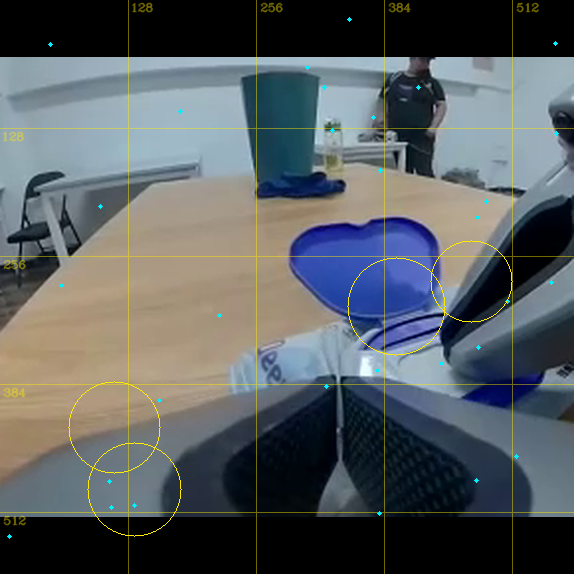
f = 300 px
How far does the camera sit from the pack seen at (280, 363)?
154 mm

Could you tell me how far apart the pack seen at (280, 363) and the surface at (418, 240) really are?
129 mm

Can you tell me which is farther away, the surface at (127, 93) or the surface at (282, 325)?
the surface at (127, 93)

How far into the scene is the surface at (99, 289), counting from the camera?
302 mm

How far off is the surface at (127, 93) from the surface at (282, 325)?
2767 mm

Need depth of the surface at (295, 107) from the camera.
652 mm

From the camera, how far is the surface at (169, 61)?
1951 mm

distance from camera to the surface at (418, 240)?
198 mm

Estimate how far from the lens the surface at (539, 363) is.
94 mm

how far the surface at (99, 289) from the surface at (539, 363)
364 mm

